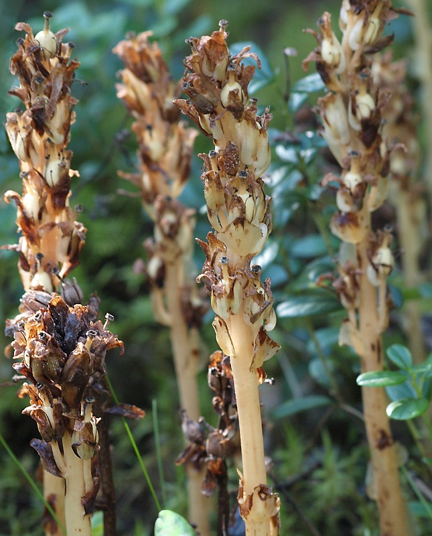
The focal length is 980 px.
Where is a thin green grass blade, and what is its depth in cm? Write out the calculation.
Pixel: (136, 449)
Edge pixels: (105, 375), (160, 510)
Span in the image = √((160 - 105)² + (510 - 375)²) = 146 px
Real span ≈ 3.8 cm
Distance = focal length × real span / span in the image = 980 × 3.8 / 146 = 25.5 cm
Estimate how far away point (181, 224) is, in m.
0.330
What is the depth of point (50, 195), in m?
0.262
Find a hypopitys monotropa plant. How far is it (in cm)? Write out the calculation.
Pixel: (236, 246)
Edge pixels: (220, 25), (260, 531)
Span in the image = √((260 - 220)² + (531 - 25)²) = 508 px
Real span ≈ 12.2 cm
Distance = focal length × real span / span in the image = 980 × 12.2 / 508 = 23.5 cm
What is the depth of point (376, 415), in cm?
29.0
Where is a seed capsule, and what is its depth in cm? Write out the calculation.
Pixel: (47, 39)
Edge pixels: (45, 11), (48, 59)
Span in the image = √((48 - 45)² + (59 - 11)²) = 48 px
Real span ≈ 1.2 cm
Distance = focal length × real span / span in the image = 980 × 1.2 / 48 = 24.5 cm
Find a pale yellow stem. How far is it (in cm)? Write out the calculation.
Pixel: (248, 404)
Edge pixels: (240, 311), (252, 492)
Span in the image = √((252 - 240)² + (492 - 311)²) = 181 px
Real span ≈ 4.4 cm
Distance = focal length × real span / span in the image = 980 × 4.4 / 181 = 23.8 cm
